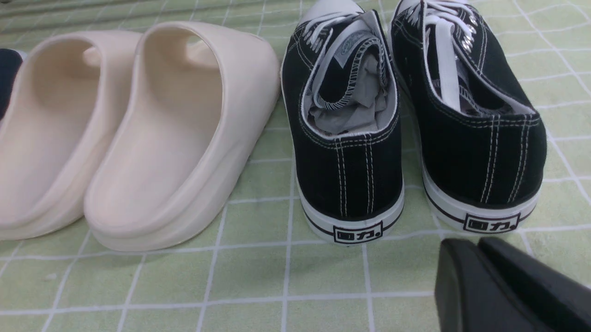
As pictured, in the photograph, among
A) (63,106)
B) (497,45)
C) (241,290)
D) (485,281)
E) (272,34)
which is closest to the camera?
(485,281)

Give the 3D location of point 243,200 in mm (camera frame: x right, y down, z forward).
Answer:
(-39, 23, 314)

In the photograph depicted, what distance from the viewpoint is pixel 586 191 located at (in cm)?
27.6

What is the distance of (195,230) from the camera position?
292 mm

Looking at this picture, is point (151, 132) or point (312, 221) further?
point (151, 132)

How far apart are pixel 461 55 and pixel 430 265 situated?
13.9cm

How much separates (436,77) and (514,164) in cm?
7.6

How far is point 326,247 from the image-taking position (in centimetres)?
27.4

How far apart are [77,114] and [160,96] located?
0.091 metres

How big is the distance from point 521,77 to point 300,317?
28.8cm

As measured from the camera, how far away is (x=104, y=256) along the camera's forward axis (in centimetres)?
29.5

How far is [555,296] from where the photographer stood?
3.32 inches

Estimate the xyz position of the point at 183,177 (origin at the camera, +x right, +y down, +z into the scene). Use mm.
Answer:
(-84, 6, 315)

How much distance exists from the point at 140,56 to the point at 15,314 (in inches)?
8.00

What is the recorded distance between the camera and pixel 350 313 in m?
0.240

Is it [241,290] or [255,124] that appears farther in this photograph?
[255,124]

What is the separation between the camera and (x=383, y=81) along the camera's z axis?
0.289 m

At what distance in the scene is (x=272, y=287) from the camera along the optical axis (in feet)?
0.850

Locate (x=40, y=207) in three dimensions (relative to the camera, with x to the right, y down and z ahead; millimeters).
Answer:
(-179, 26, 295)

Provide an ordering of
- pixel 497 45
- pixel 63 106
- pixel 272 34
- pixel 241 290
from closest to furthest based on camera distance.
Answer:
1. pixel 241 290
2. pixel 497 45
3. pixel 63 106
4. pixel 272 34

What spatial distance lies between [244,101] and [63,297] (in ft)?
0.613

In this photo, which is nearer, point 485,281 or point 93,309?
point 485,281

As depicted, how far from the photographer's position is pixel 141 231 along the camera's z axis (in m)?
0.273
